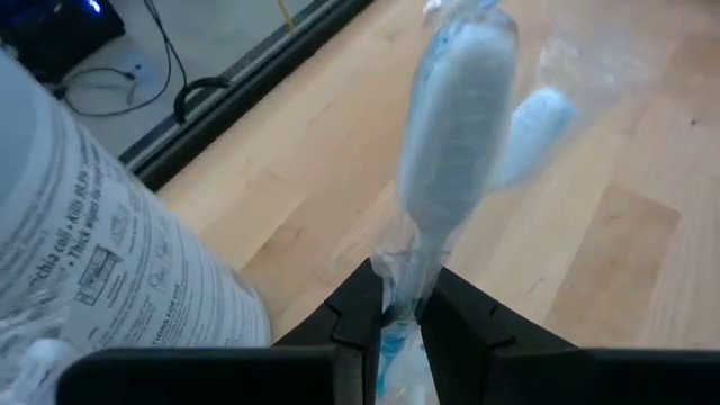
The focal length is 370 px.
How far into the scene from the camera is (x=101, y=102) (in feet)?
5.585

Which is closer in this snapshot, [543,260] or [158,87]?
[543,260]

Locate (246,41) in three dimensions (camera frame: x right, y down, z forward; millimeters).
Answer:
(-590, -840, 1844)

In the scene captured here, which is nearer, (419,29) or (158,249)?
(158,249)

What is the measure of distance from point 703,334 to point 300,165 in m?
0.289

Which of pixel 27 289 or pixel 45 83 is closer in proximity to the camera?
pixel 27 289

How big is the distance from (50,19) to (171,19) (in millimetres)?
534

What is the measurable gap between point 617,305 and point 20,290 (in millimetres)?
278

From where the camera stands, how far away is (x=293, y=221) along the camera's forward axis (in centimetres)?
27.7

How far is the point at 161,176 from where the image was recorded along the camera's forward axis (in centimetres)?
30.1

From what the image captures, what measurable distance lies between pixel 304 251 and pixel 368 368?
20.3cm

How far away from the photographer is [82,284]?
90 mm

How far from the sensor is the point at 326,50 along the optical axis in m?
0.379

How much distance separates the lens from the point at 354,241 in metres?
0.265

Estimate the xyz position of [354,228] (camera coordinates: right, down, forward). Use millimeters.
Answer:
(-6, 17, 269)

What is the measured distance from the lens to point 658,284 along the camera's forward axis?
0.229 meters

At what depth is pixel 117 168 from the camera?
0.385ft
